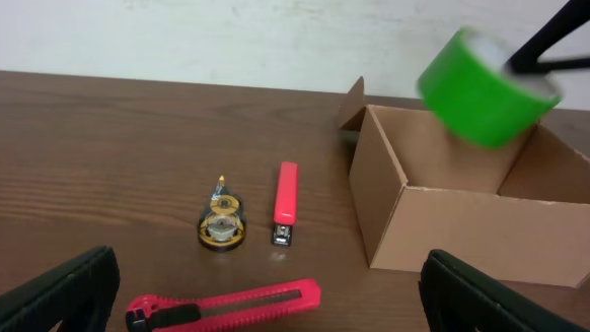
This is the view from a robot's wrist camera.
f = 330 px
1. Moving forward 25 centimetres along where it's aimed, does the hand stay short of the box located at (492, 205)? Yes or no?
no
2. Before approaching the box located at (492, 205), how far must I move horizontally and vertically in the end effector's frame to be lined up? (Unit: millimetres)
167 millimetres right, 72 millimetres down.
